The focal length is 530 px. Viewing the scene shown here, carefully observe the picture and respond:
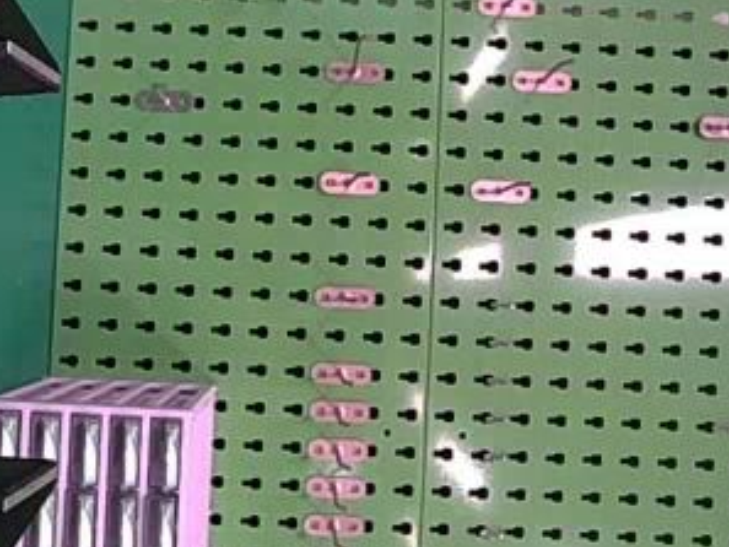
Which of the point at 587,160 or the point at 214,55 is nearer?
the point at 214,55

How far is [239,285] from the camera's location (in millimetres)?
675

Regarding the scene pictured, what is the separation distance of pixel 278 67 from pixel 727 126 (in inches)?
23.55

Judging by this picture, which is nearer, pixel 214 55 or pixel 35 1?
pixel 35 1

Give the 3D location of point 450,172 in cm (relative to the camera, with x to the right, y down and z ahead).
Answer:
(11.0, -13.1, 70.9)

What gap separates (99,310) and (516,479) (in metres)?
0.586

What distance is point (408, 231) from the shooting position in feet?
2.294

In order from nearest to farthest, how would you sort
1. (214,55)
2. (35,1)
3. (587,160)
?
(35,1) → (214,55) → (587,160)

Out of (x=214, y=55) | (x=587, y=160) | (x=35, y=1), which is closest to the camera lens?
(x=35, y=1)

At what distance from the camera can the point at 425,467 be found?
0.699 meters

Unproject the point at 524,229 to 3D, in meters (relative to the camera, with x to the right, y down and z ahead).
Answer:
(0.209, -0.059, 0.731)

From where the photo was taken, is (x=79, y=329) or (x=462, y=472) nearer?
(x=79, y=329)

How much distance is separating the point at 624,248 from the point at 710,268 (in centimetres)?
11.6

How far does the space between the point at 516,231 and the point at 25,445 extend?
0.624 m

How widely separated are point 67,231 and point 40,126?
135mm

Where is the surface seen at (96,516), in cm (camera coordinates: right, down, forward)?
(-27.0, 24.6, 50.5)

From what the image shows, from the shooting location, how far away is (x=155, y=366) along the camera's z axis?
660 mm

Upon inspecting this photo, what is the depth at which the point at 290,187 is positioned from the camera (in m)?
0.685

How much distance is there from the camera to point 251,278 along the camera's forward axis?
26.66 inches

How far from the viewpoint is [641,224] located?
0.736m

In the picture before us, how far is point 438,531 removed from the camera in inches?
28.63

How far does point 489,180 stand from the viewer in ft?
2.343

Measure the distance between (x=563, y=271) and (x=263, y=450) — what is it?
0.462 meters
